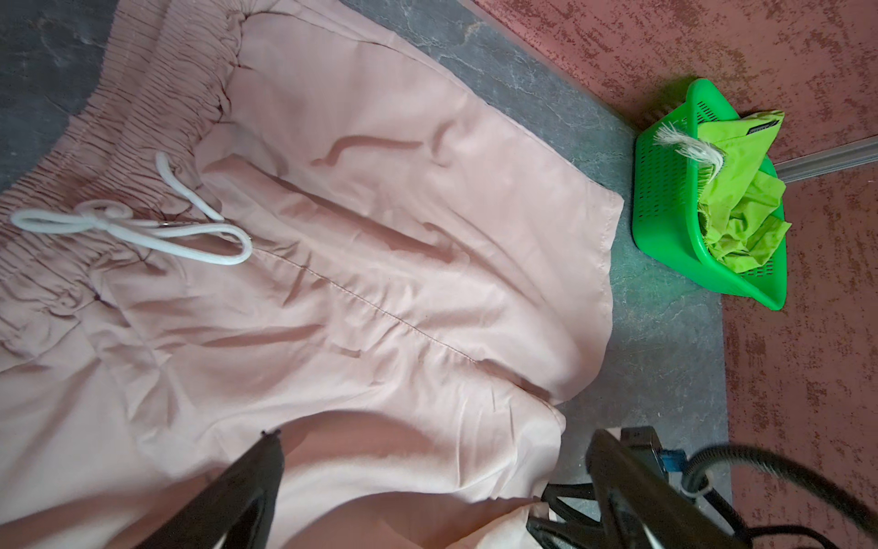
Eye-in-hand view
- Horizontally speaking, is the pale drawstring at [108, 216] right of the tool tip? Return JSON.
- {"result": false}
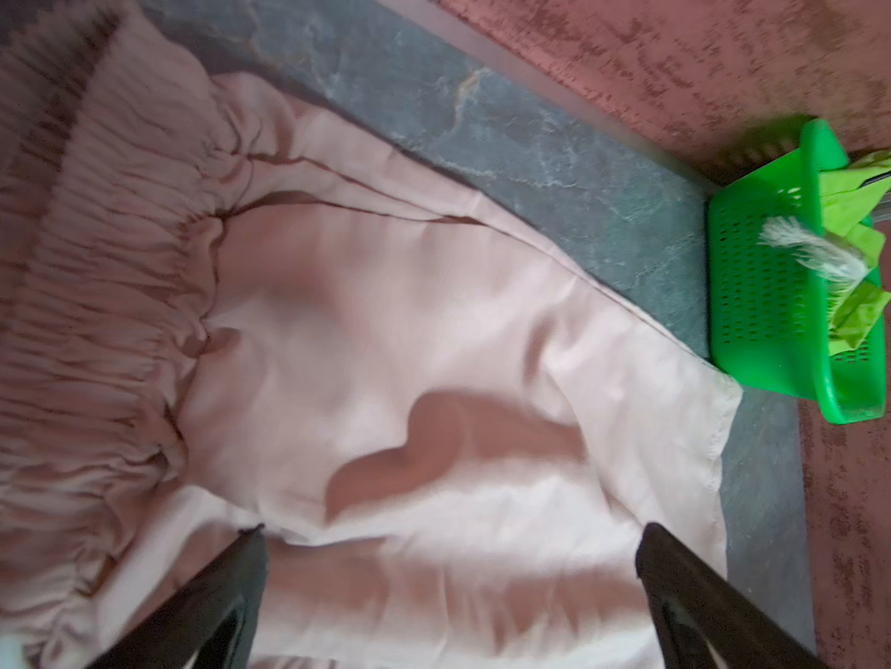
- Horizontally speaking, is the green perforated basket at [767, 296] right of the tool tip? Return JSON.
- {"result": true}
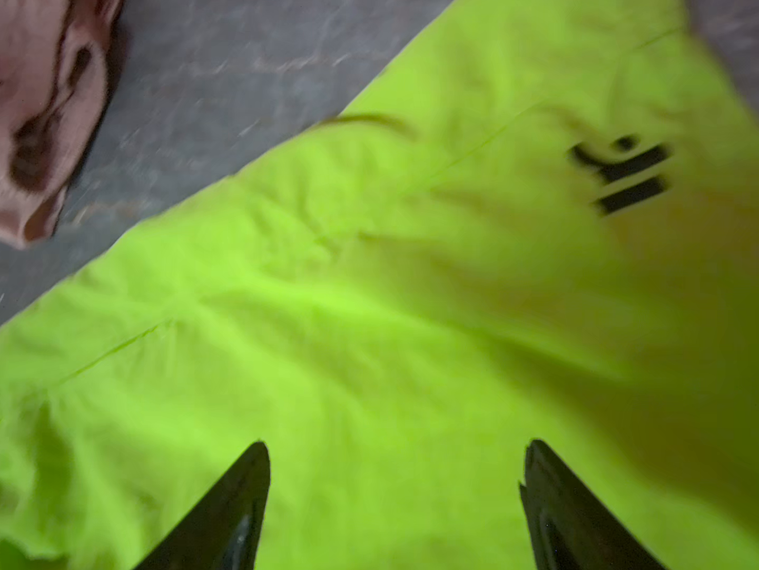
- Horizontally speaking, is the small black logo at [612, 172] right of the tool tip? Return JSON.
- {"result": true}
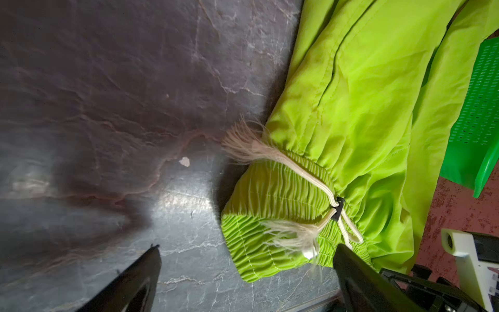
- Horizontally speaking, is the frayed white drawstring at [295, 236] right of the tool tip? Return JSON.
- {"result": true}
